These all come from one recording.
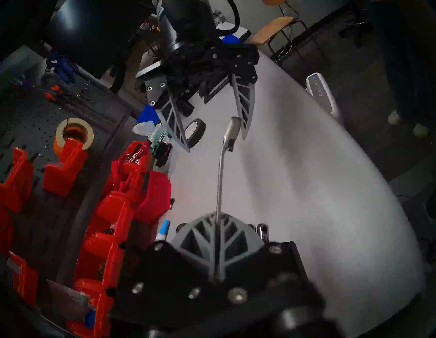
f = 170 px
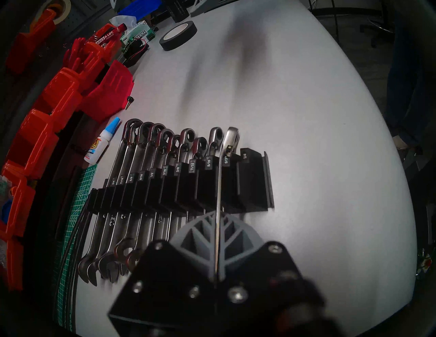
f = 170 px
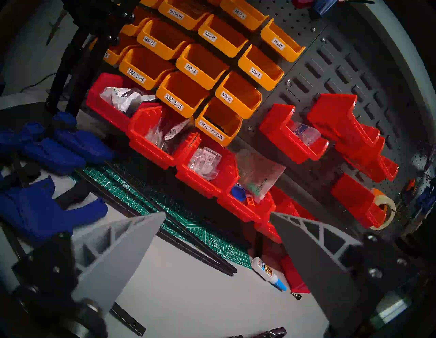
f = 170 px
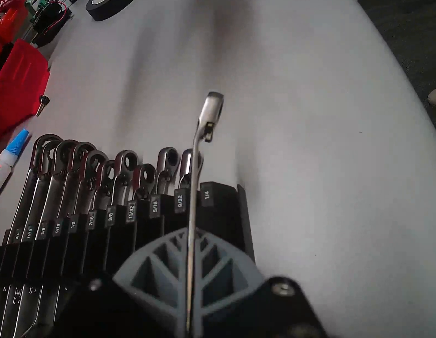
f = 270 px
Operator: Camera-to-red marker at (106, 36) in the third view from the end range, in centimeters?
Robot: about 33.0 cm
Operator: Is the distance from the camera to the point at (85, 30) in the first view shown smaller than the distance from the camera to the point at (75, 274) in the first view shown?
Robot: no
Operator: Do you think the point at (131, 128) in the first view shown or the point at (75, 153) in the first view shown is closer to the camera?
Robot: the point at (75, 153) in the first view shown
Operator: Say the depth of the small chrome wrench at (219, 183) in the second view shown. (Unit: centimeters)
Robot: about 13.6 cm
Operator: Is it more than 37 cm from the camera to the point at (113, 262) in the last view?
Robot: no
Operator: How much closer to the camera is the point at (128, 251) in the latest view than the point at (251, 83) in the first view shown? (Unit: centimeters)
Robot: 2.5 cm
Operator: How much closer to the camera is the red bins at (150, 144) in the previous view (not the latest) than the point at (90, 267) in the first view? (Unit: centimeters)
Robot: 8.5 cm
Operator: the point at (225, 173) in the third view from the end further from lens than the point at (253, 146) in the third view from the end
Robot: no
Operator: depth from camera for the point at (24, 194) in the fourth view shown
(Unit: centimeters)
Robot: about 23.0 cm
